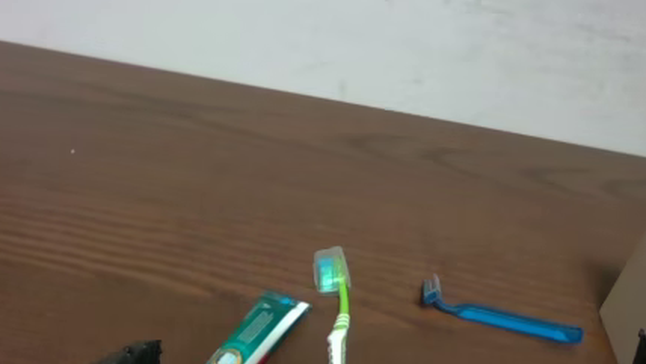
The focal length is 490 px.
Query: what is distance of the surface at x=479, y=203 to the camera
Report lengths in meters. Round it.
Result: That's 0.45 meters.
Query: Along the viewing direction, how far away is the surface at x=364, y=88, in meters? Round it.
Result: That's 0.60 meters.
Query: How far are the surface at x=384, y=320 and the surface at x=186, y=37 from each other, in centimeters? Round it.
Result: Approximately 44 centimeters.
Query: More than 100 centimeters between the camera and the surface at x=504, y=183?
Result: no
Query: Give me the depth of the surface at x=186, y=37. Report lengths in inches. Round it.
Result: It's 24 inches away.
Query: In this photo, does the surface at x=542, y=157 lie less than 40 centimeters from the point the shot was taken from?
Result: no
